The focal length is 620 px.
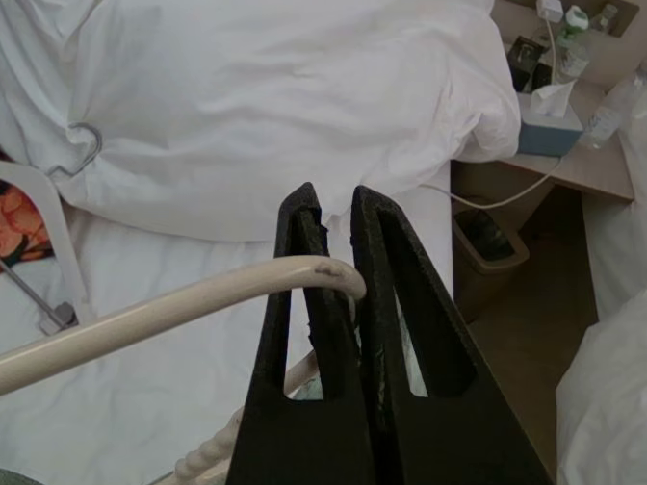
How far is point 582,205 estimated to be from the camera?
1628 mm

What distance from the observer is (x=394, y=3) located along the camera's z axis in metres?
0.969

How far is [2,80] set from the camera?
0.900 m

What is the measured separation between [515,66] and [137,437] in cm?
127.9

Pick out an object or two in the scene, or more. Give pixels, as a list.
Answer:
- hanger (129,330)

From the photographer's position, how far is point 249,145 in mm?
869

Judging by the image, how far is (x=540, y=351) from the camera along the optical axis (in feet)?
5.704

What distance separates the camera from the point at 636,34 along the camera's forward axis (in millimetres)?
1603

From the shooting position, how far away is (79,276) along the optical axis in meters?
0.850

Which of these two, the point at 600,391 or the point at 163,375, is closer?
the point at 163,375

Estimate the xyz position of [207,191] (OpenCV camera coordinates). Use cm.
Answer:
(-16.8, -7.5, 88.8)

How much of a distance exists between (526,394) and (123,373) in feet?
3.796

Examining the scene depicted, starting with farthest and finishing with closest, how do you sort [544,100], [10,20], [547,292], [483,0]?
1. [547,292]
2. [544,100]
3. [483,0]
4. [10,20]

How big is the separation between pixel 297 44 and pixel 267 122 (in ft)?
0.406

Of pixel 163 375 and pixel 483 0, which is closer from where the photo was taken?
pixel 163 375

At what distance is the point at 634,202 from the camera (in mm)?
1446

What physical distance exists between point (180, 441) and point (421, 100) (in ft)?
2.018

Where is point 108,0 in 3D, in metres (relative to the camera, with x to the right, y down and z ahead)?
(-0.294, -0.330, 0.826)
